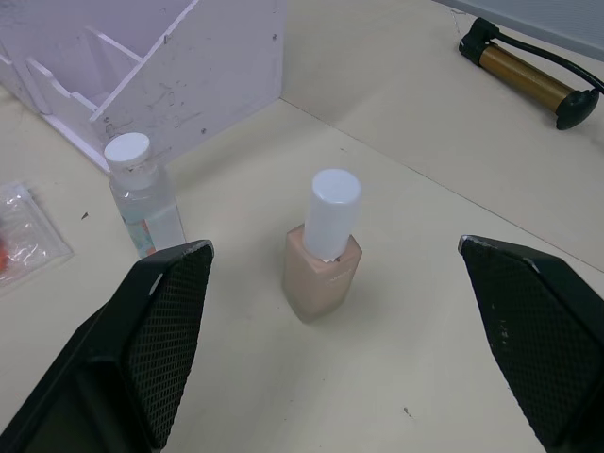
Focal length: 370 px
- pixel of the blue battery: not in view
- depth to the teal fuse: no teal fuse in view
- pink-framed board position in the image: not in the image
